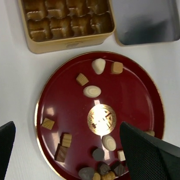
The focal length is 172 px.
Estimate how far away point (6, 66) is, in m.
0.352
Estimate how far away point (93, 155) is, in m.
0.367
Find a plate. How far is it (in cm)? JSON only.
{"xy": [135, 100], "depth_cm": 41.3}
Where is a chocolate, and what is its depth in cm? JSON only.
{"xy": [92, 90], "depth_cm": 37.4}
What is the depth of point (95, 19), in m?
0.375
